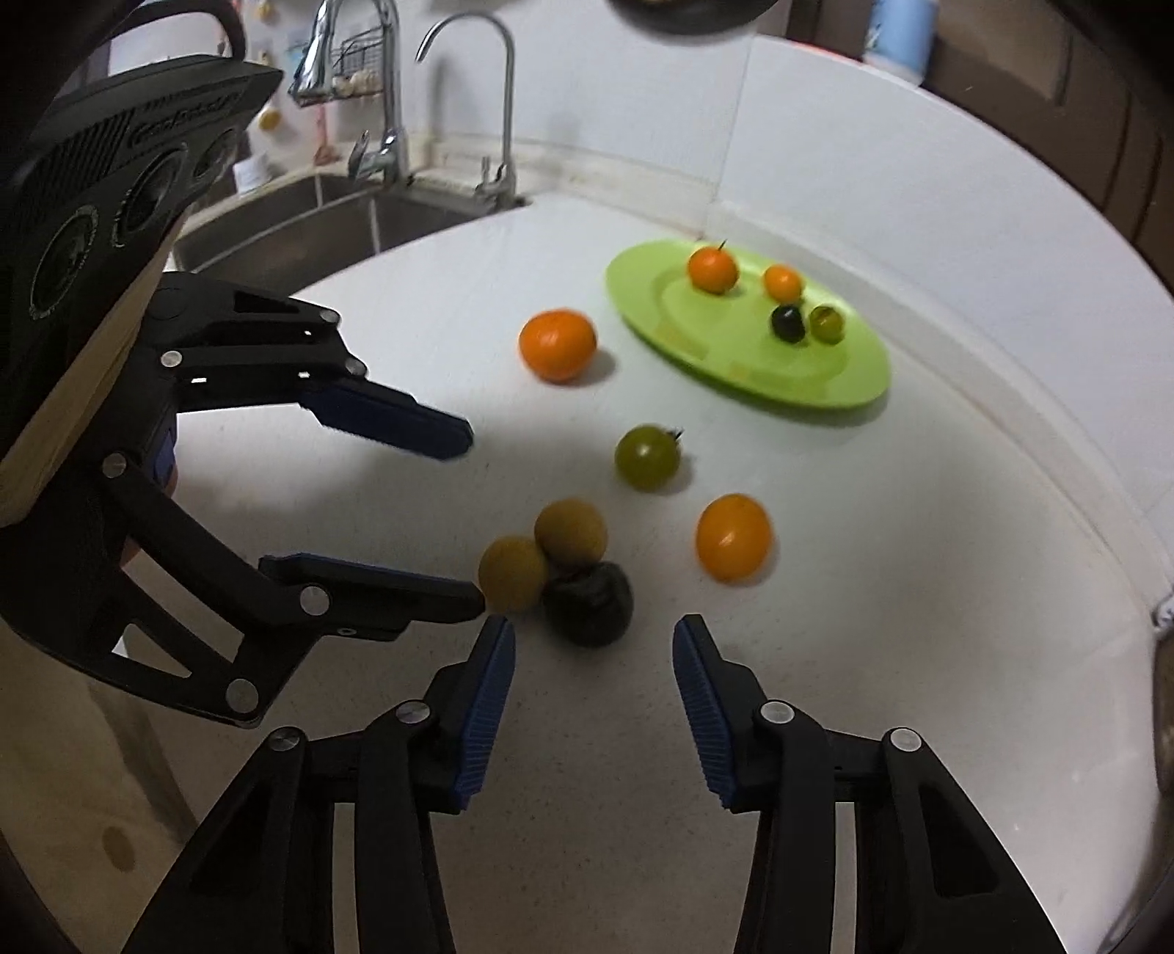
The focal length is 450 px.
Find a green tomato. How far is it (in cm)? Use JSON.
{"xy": [647, 456], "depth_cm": 18.6}
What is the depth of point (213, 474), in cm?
17.9
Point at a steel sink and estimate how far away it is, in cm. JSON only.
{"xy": [329, 221], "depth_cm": 50.3}
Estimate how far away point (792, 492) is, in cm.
21.0
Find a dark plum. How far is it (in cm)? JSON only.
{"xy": [590, 603], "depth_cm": 14.3}
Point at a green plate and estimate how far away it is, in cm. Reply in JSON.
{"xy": [733, 359], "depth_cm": 26.2}
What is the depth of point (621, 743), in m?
0.138
